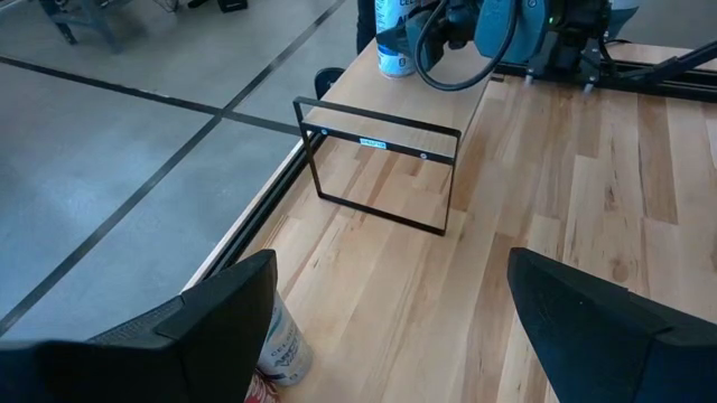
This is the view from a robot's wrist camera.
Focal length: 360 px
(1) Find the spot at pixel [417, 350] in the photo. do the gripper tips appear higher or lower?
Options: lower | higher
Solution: higher
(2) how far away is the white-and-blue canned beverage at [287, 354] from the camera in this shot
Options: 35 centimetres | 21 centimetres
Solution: 35 centimetres
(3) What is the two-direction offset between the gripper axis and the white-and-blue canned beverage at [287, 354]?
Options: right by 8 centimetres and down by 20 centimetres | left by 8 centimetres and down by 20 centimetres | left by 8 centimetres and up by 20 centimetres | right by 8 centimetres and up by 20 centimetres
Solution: left by 8 centimetres and down by 20 centimetres
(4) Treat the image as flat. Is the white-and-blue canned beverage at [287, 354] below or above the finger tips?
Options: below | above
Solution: below
